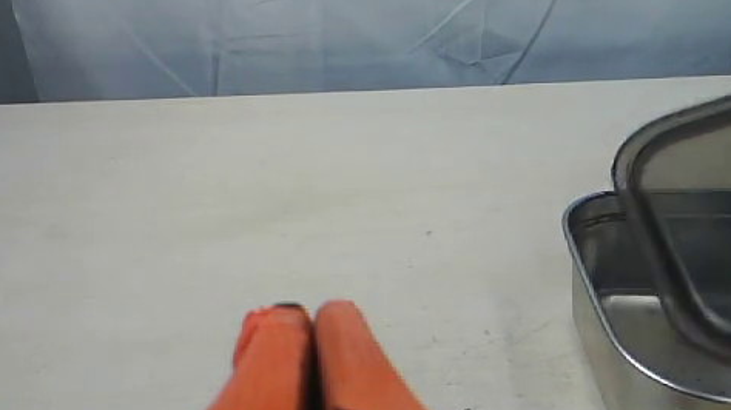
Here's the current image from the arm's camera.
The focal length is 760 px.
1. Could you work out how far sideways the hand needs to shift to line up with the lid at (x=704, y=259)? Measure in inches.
right: 8.1
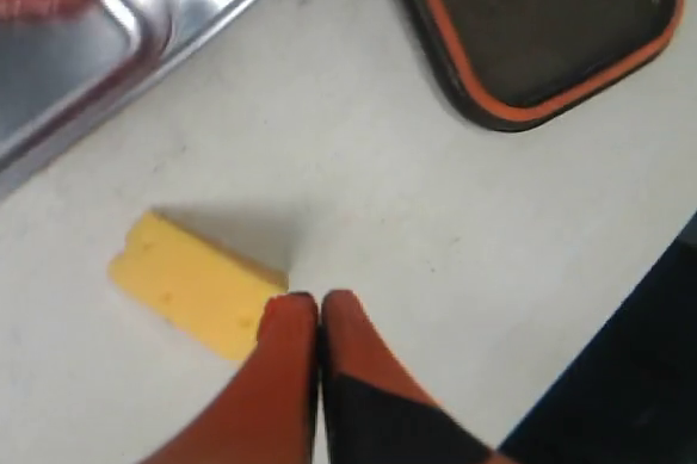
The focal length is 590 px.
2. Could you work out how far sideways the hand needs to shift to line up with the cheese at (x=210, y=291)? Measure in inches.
left: 1.6
